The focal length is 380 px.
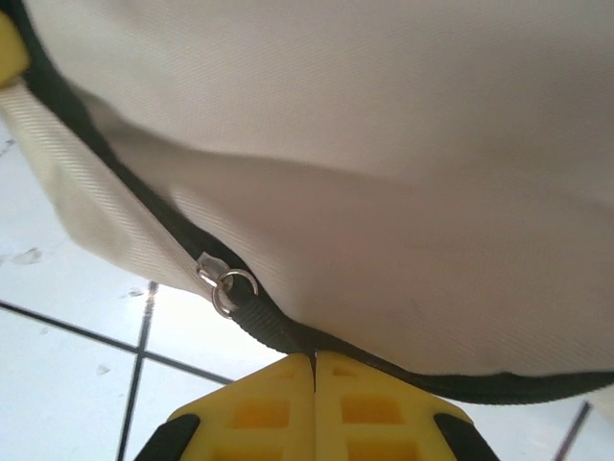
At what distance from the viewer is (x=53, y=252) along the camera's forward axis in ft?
0.588

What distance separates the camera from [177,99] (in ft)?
0.419

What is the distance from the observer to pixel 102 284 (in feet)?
0.589

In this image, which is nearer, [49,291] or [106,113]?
[106,113]

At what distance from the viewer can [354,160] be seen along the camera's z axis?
13.7 centimetres

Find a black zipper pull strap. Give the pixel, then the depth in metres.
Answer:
[264,322], 0.114 metres

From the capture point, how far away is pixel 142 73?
4.99 inches

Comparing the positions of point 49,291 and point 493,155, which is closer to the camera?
point 493,155

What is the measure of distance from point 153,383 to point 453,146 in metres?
0.174

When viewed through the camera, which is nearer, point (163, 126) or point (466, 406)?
point (163, 126)

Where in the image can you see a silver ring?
[230,288]

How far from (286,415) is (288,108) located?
0.326ft

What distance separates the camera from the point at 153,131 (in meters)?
0.135

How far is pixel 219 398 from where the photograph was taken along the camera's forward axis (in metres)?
0.069

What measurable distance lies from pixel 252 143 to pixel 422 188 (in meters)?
0.063

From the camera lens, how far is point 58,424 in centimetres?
20.0

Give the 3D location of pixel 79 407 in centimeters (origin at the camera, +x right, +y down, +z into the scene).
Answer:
(-11.9, 9.0, 19.6)

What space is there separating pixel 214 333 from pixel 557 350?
13.5cm

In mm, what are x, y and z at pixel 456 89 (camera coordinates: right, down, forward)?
(52, -51, 132)
